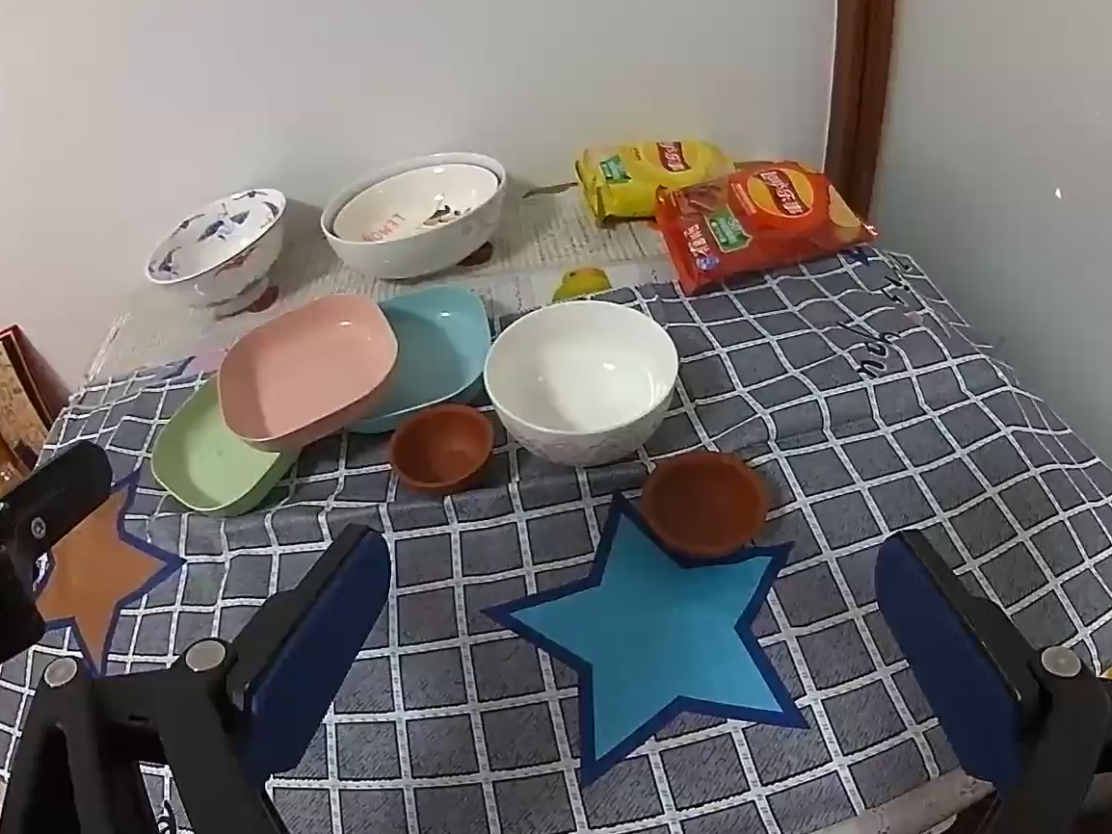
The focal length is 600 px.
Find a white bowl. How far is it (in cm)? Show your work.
Position in the image: (581, 376)
Opposite edges: (485, 383), (675, 383)
Span in pixels = 675 - 485 = 190 px
Real span ~ 12.0 cm
Distance from the camera = focal length * real span / span in pixels = 600 * 12.0 / 190 = 37.9 cm
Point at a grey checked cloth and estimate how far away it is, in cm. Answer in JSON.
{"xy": [436, 780], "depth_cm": 23.7}
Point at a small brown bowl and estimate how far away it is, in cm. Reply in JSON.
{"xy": [441, 446], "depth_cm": 38.8}
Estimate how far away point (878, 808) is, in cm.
21.2
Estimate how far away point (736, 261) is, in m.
0.504
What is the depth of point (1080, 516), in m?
0.318
